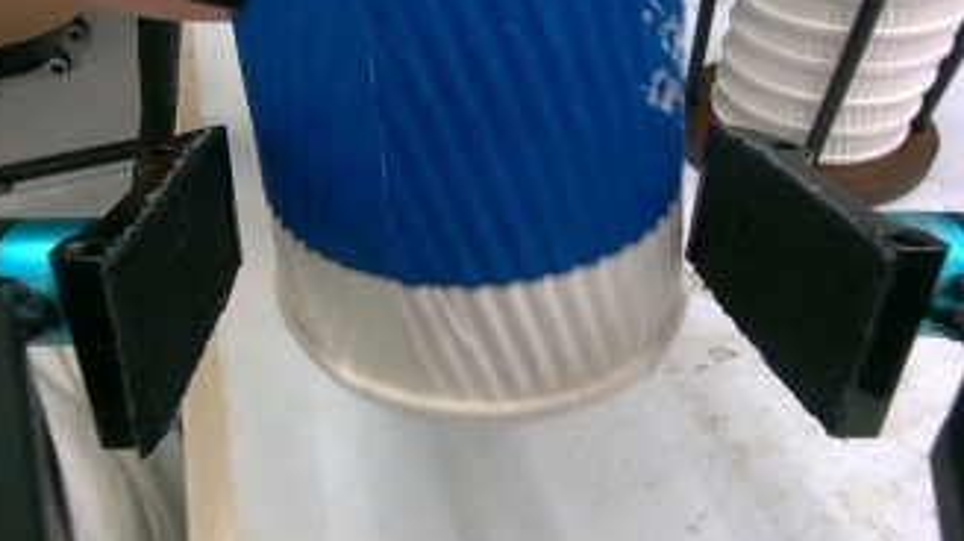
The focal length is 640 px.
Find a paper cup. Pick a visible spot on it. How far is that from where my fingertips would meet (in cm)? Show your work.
Where the fingertips would meet: at (464, 236), depth ≈ 11.2 cm
Paper cup: at (459, 22), depth ≈ 6.0 cm
Ahead = object depth - fingertip depth = 6.0 - 11.2 = -5.2 cm
Right of the fingertips ≈ -0.5 cm
Down from the fingertips ≈ -2.3 cm
Total distance = √(ahead² + right² + down²) = √((-5.2)² + (-0.5)² + (-2.3)²) = 5.7 cm
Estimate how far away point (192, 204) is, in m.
0.105
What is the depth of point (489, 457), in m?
0.192
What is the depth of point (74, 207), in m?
1.271
